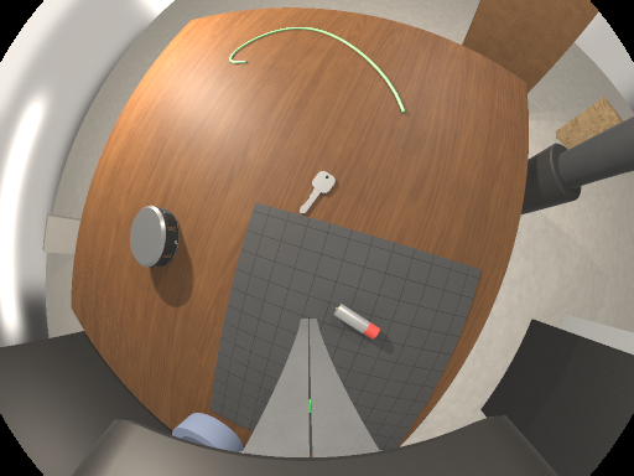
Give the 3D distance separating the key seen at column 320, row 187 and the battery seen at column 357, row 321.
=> 5.8 inches
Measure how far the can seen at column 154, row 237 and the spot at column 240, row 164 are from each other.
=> 5.9 inches
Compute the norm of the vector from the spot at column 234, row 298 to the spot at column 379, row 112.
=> 11.3 inches
